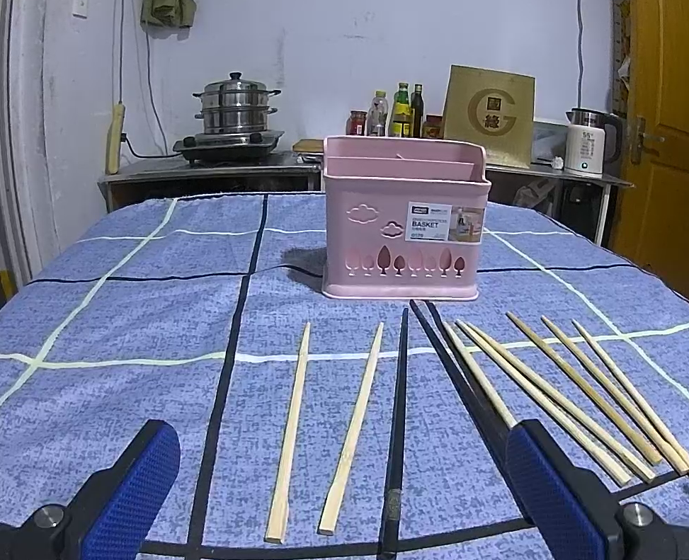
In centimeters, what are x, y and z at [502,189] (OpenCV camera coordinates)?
(62.5, -36.4, 162.6)

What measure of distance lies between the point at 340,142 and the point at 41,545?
16.69 inches

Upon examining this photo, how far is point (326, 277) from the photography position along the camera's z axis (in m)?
0.40

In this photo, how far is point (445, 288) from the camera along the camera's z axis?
392 mm

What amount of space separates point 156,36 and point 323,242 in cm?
160.6

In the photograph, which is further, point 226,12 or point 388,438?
point 226,12

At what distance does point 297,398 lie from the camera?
255 mm

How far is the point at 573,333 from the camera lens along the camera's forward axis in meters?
0.34

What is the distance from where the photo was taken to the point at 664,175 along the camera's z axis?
4.471ft

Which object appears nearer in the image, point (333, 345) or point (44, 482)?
point (44, 482)

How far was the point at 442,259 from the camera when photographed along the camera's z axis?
0.38 m

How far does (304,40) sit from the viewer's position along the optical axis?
1.57 m

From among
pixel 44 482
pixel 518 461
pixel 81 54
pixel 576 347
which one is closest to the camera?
pixel 518 461

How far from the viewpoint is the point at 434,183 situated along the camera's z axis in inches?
13.92

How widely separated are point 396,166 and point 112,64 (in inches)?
53.03

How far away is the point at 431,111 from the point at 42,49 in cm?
143.3

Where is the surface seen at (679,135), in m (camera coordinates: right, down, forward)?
(1.348, -0.606, 1.300)

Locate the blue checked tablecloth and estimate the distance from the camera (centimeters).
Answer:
(81, 374), 26.1 centimeters
